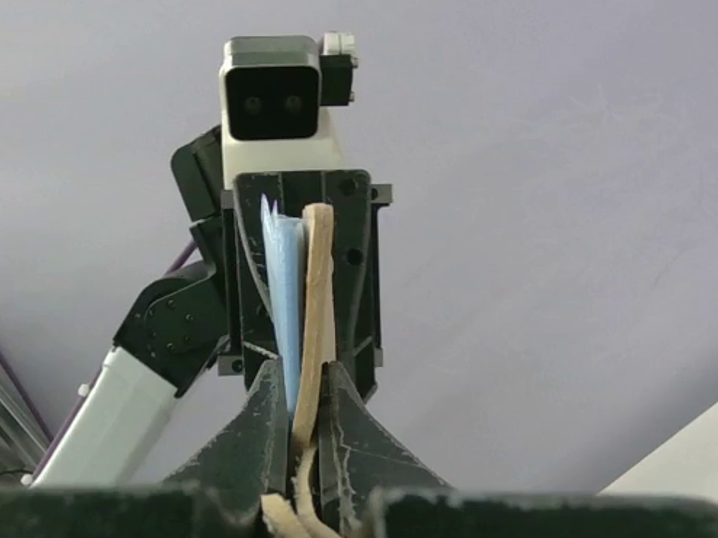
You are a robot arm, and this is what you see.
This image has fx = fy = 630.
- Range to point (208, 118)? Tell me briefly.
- Roughly 717 mm from the viewpoint.
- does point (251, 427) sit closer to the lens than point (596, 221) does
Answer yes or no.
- Yes
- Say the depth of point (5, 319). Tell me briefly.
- Roughly 716 mm.
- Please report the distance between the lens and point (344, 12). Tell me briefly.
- 726 mm or so.
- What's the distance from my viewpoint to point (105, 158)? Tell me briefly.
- Estimated at 714 mm.
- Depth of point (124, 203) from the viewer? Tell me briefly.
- Depth: 718 mm.
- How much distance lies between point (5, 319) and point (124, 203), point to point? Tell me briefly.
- I get 202 mm.
